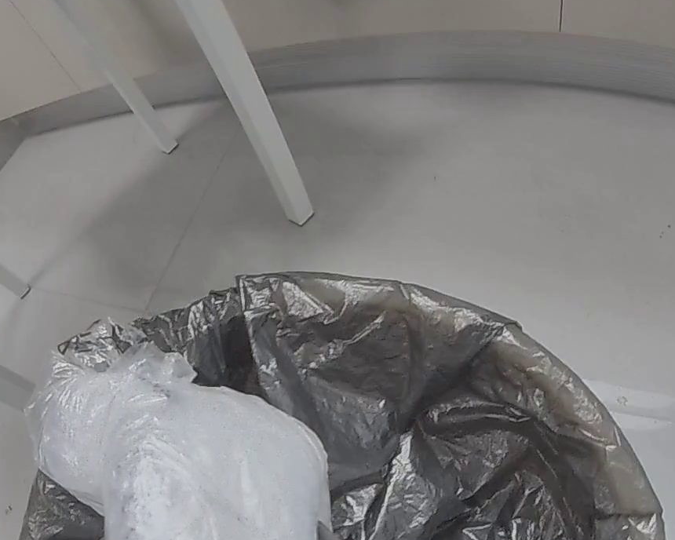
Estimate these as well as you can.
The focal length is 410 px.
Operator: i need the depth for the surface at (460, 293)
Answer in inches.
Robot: About 16.8 in
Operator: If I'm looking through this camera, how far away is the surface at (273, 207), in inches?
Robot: About 21.2 in
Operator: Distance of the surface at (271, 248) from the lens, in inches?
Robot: About 19.7 in
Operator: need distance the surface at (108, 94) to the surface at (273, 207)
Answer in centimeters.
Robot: About 54.9 cm
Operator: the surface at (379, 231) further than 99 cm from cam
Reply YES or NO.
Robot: NO
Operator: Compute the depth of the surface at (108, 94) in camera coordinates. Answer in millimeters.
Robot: About 758 mm
